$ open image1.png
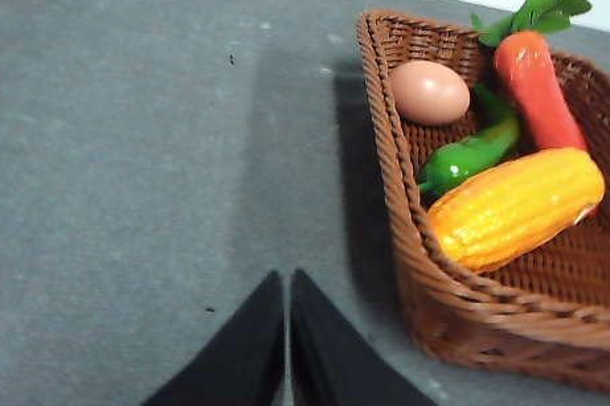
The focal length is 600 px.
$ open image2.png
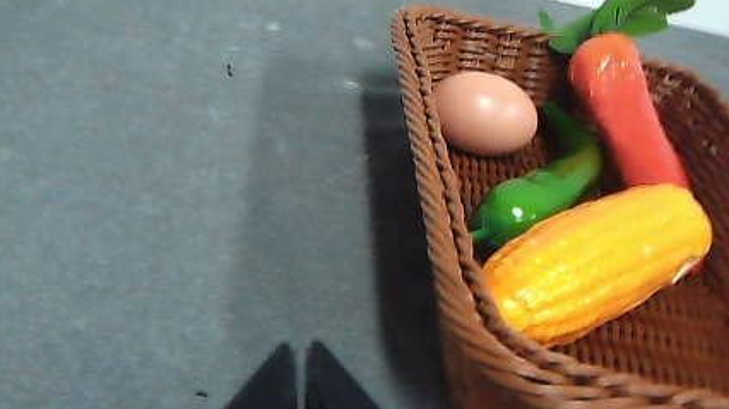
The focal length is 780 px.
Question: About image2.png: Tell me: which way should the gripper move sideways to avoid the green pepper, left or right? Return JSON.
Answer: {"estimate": "left"}

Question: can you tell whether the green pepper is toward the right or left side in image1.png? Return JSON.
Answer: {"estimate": "right"}

